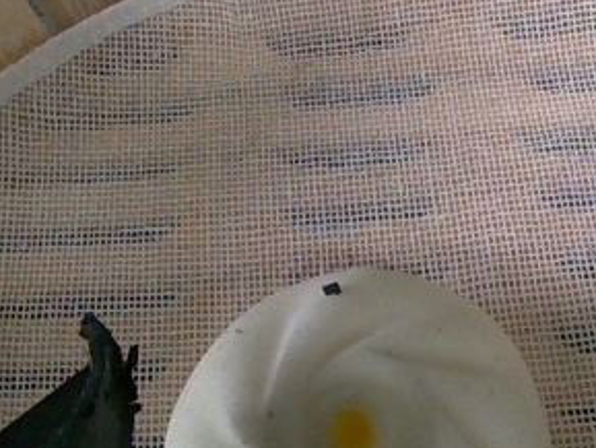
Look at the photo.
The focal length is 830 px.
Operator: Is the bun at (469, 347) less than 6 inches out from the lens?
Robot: Yes
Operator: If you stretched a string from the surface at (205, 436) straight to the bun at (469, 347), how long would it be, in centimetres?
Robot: 3.8 centimetres
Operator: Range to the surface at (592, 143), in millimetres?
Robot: The depth is 152 millimetres.
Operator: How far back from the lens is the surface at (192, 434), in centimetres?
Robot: The depth is 11.4 centimetres.
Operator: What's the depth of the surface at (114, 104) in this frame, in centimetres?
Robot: 16.4 centimetres, roughly.
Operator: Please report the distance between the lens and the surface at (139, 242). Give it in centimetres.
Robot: Looks like 15.7 centimetres.
